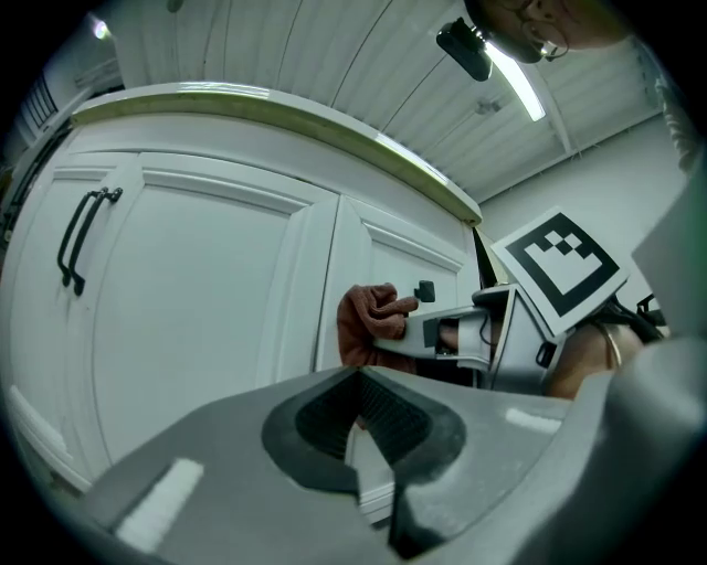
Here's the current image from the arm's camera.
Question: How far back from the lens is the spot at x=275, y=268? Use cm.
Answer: 15.5 centimeters.

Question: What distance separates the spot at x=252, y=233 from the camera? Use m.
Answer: 0.152 meters.

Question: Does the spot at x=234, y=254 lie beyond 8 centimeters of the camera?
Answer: Yep.

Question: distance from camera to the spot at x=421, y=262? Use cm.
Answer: 25.4 centimeters.

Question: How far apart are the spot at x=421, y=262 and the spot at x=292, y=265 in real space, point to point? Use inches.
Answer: 7.6 inches.

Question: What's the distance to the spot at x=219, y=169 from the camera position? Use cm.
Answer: 13.8 centimeters.

